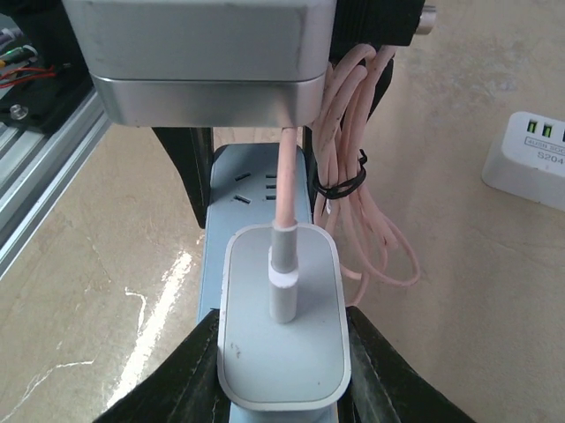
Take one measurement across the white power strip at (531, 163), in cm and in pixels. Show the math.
Actual size ≈ 5.7 cm
Edges: (521, 196), (547, 117)
Size in pixels = √((547 - 521)² + (196 - 117)²) = 83 px
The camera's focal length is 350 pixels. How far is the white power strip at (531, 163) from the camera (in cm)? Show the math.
Distance = focal length × actual size / size in pixels = 350 × 5.7 / 83 = 24.0 cm
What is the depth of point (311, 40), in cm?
6.3
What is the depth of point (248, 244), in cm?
9.4
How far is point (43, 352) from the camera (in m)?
0.214
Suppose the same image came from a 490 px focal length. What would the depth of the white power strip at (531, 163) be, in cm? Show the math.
Distance = focal length × actual size / size in pixels = 490 × 5.7 / 83 = 33.7 cm
